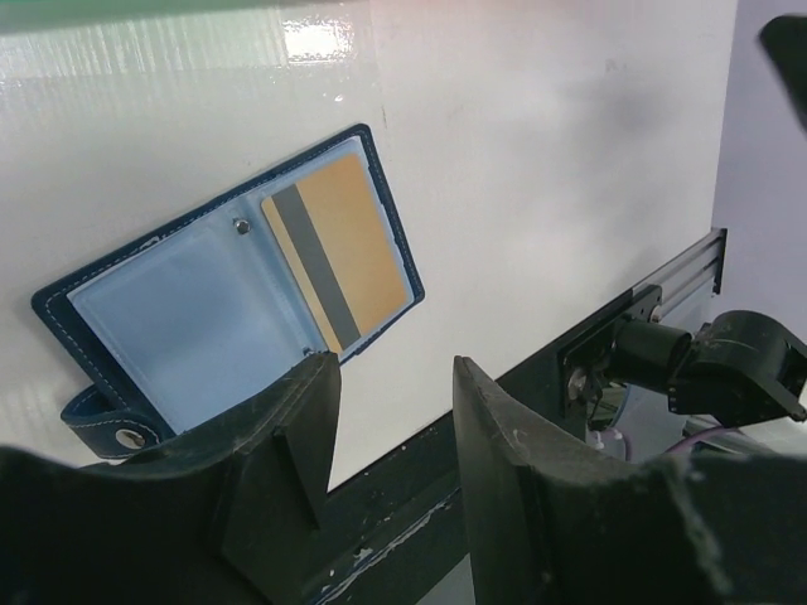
What side-to-side motion aligns the claw with the card holder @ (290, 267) (inches)? 1.9 in left
The tan credit card sideways from the fingers: how far (inches)? 1.4 in left
Is the tan credit card beyond where the jaws end up after a 2.4 in advance along their pointing direction? Return a boolean. true
From the tips of the fingers, how far forward along the approach axis is the card holder (inches)? 2.8 in
